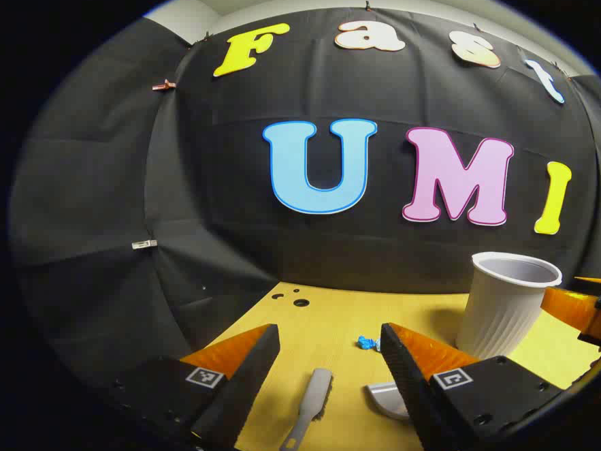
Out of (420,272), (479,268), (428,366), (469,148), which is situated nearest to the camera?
(428,366)

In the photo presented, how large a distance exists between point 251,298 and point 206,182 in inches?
21.46

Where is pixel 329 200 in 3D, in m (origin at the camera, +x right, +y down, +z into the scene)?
(0.082, -0.082, 0.626)

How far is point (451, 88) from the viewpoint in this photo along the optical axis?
1.354ft

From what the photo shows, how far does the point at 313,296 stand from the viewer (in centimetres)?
74.2

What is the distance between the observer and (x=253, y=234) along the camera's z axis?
0.737 meters

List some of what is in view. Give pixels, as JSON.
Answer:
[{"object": "small grey broom", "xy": [309, 409]}]

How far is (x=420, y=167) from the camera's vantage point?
1.733ft

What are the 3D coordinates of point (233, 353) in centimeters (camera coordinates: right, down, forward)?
(-4.2, 8.3, 10.2)

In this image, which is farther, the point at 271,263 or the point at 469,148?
the point at 271,263

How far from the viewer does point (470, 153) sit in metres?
0.463

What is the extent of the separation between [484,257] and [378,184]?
37.6 centimetres

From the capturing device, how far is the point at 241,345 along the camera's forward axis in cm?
11.2

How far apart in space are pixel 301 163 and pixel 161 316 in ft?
2.561

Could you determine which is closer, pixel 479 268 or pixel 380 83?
pixel 479 268

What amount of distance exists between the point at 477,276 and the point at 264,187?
0.645 meters

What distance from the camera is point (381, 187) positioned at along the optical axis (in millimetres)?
583

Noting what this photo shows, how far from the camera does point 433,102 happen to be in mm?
449
